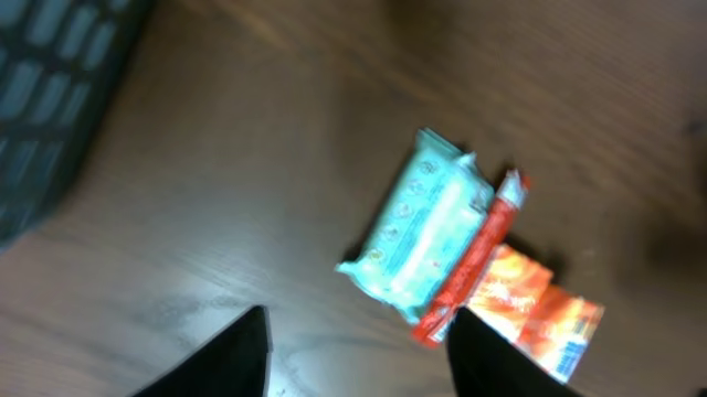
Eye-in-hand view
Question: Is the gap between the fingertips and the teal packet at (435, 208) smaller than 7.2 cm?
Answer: no

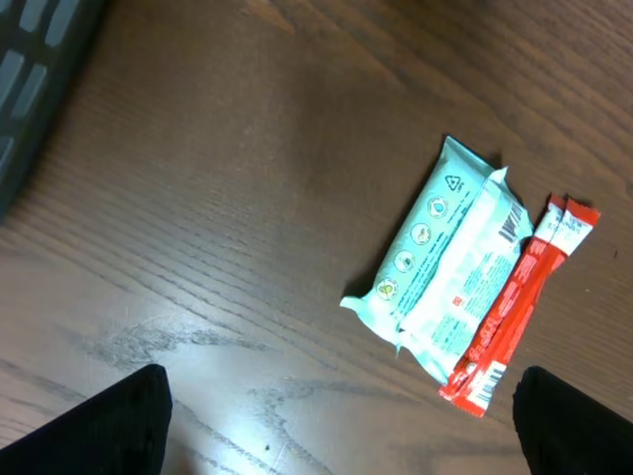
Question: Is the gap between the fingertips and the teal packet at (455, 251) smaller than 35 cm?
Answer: yes

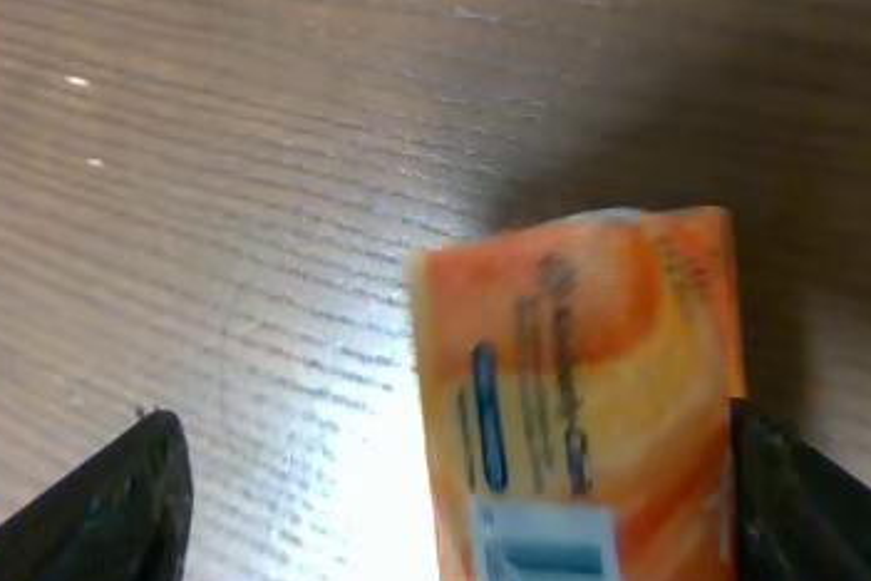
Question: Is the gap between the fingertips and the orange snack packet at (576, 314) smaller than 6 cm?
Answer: yes

